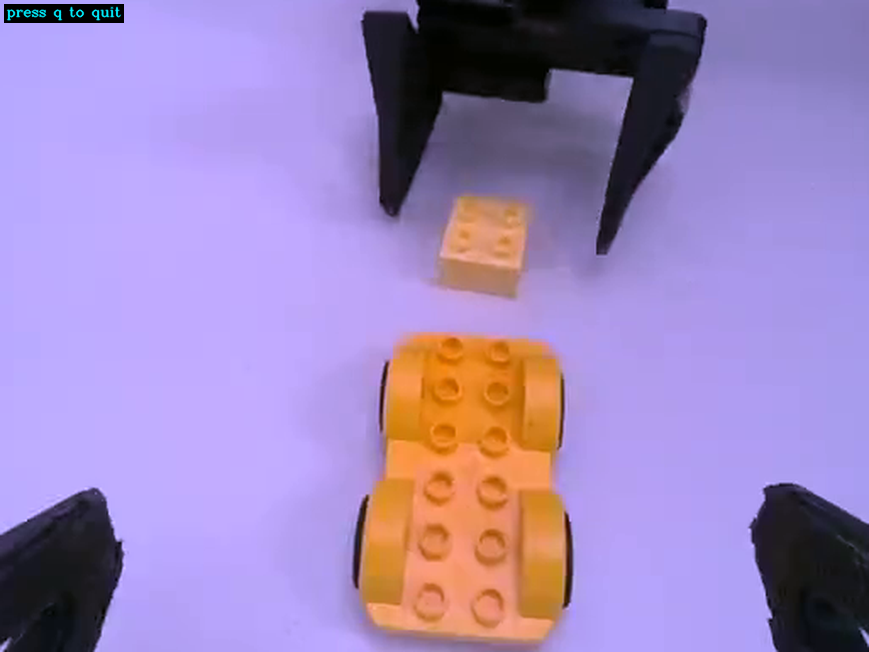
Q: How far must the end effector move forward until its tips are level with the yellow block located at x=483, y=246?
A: Depth-wise, along the approach, the yellow block located at x=483, y=246 lies in front of the fingers by 17.1 centimetres.
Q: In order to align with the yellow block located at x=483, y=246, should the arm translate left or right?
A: To reach the yellow block located at x=483, y=246, the hand has to go right.
